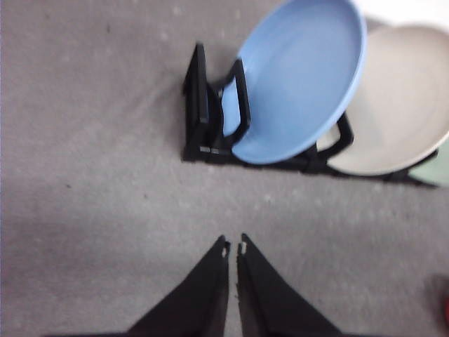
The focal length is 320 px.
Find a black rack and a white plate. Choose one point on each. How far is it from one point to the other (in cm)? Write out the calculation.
Black rack: pixel (206, 143), depth ≈ 37.8 cm
White plate: pixel (398, 111), depth ≈ 40.3 cm
Offset in the image plane ≈ 24.2 cm
Depth offset = 40.3 − 37.8 = 2.5 cm
Distance = √(offset in the image plane² + depth offset²) = √(24.2² + 2.5²) = 24.3 cm
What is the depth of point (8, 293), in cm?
25.5
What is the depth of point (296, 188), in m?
0.42
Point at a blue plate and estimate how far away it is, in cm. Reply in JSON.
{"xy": [303, 55], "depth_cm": 36.4}
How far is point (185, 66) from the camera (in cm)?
46.3
